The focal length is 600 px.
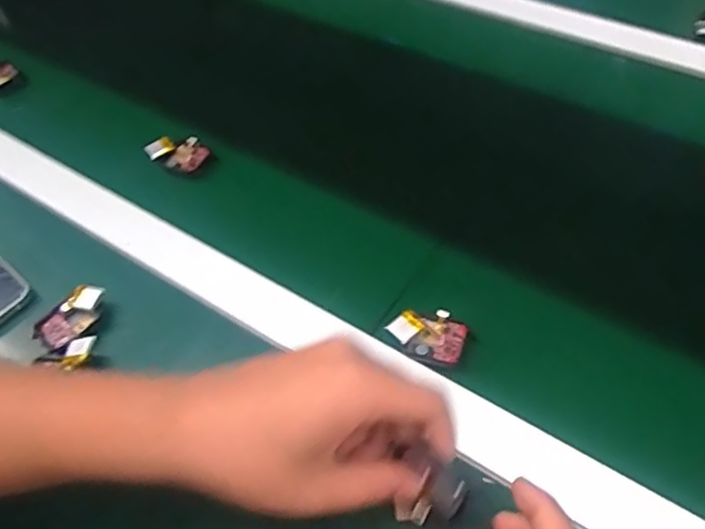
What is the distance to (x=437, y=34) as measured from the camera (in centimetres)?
69.2

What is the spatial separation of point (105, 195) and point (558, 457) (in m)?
0.436

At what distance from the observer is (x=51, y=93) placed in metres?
0.692

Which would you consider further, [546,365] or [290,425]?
[546,365]

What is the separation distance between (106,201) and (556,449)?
429 mm

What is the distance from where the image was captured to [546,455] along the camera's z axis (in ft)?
1.203

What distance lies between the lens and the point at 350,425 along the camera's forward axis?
10.52 inches

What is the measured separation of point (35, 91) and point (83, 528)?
52.2 centimetres

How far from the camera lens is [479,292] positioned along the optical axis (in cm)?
43.0

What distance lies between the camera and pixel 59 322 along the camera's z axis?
463 millimetres

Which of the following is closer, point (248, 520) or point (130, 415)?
point (130, 415)

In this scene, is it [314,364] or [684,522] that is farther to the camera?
[684,522]

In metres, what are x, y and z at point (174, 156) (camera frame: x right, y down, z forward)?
(-0.164, -0.100, 0.574)

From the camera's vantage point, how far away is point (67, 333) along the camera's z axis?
45.6cm

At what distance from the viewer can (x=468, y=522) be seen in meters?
0.349

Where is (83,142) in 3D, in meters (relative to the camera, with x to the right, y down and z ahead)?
(-0.303, -0.137, 0.706)

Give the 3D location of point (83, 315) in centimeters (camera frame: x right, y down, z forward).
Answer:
(-20.0, 3.8, 46.2)

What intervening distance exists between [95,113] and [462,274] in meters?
0.482

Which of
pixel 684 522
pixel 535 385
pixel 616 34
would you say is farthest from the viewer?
pixel 616 34

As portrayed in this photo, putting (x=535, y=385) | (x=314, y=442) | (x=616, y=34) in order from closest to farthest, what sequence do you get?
(x=314, y=442) → (x=535, y=385) → (x=616, y=34)

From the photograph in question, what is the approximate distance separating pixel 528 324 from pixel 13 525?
33.9cm

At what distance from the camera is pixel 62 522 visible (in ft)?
1.161
